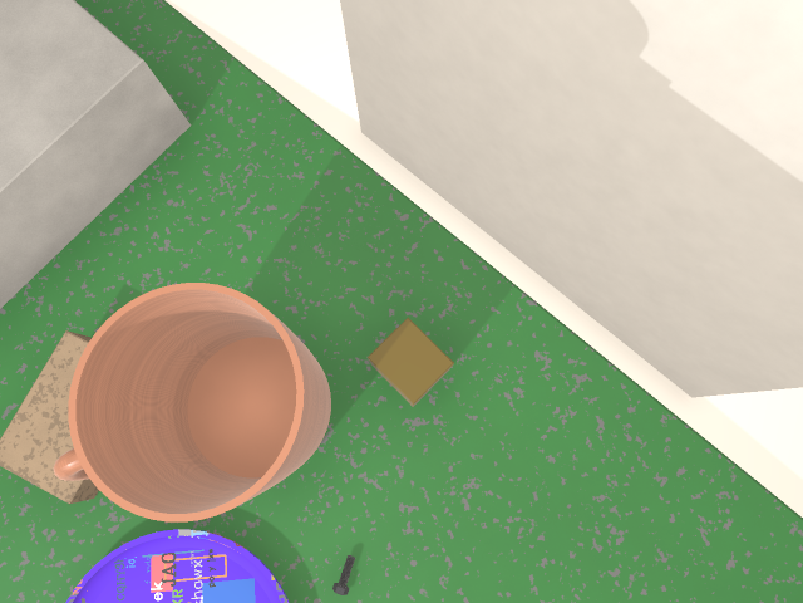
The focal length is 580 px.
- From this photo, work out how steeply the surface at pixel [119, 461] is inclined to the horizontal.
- 89 degrees
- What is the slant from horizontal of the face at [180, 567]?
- 0 degrees
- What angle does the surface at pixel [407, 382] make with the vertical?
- 90 degrees
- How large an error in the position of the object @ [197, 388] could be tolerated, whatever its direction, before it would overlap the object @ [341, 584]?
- 5.6 centimeters
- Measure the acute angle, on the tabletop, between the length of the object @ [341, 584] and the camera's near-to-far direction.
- 22 degrees
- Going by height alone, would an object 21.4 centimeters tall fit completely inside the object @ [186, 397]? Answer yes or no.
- no
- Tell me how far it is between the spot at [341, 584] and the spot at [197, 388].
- 14.1 centimeters
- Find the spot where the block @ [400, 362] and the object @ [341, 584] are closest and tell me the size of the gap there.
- 9.0 centimeters
